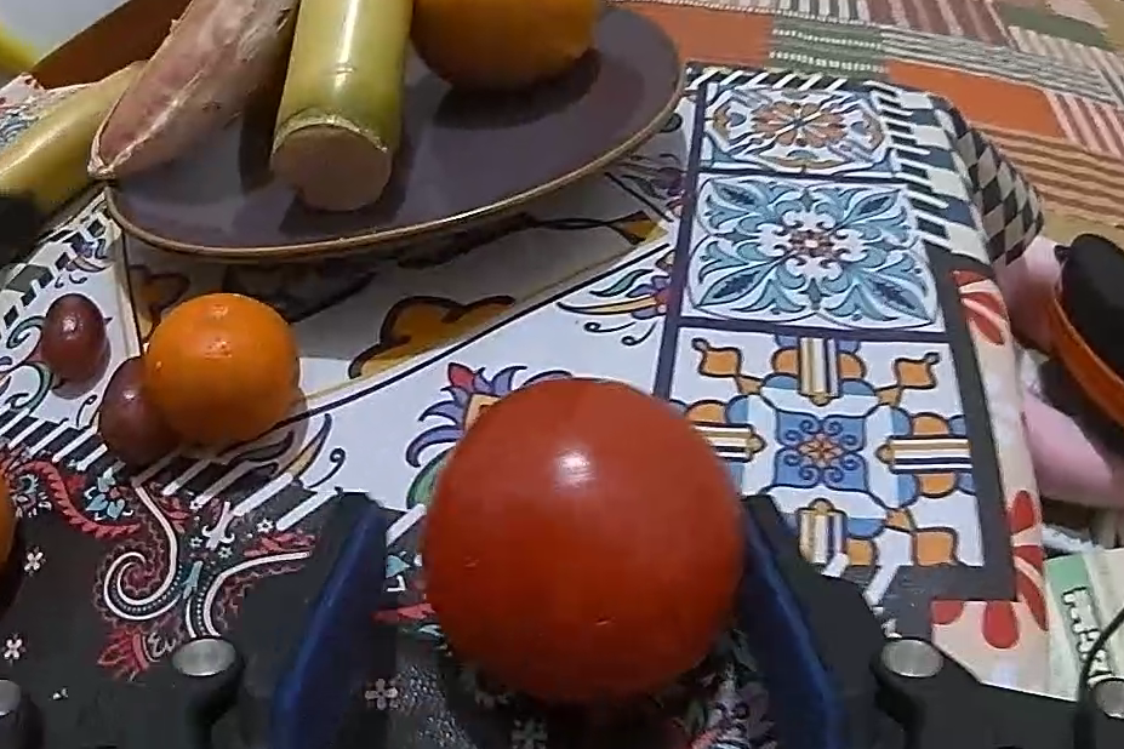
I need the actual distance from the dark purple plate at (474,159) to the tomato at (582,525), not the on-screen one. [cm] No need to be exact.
around 15cm
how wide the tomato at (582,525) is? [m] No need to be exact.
around 0.04m
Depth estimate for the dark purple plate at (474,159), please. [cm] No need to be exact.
around 22cm
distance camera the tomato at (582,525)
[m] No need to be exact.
around 0.09m
